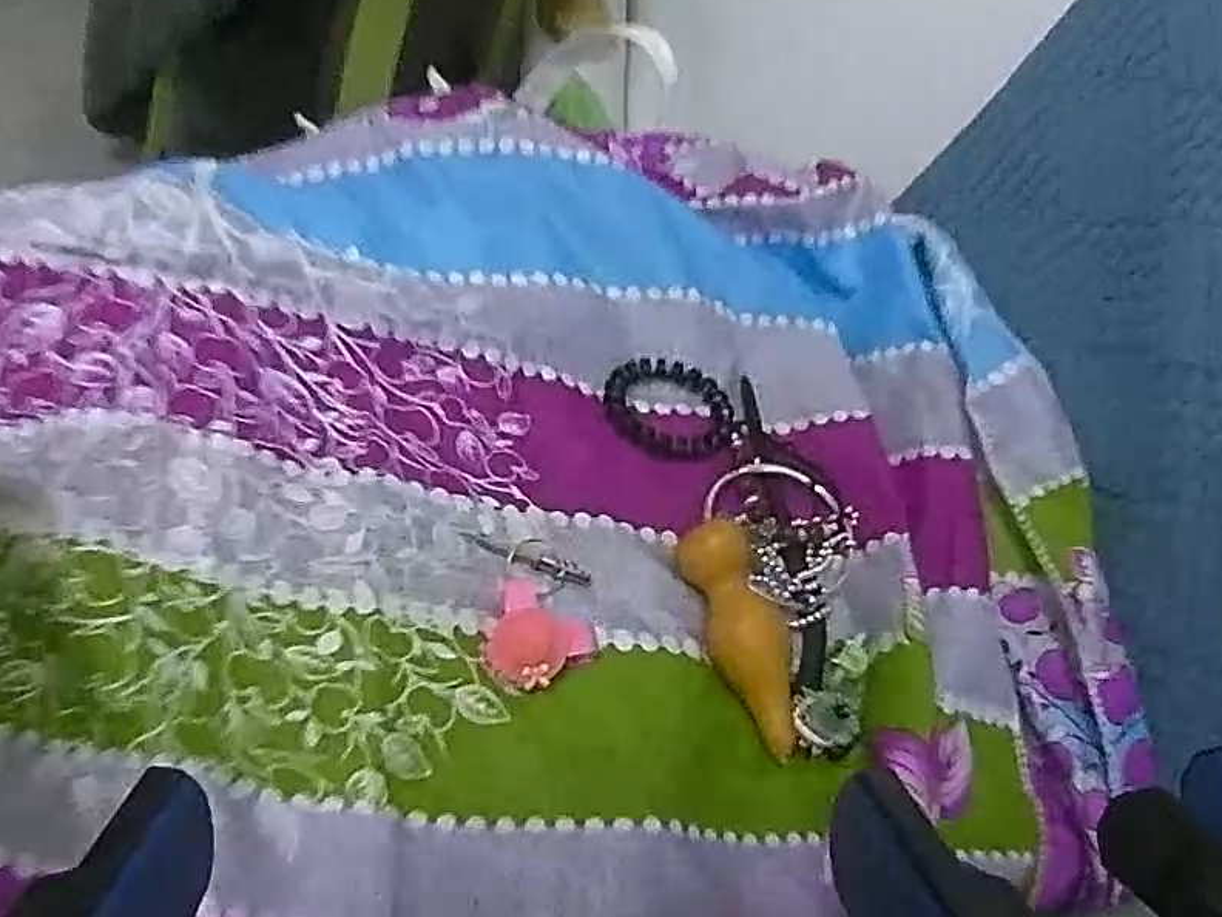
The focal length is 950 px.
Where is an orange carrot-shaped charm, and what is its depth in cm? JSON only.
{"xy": [742, 624], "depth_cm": 32.0}
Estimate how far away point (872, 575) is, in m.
0.356
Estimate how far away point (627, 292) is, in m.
0.402
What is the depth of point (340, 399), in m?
0.332
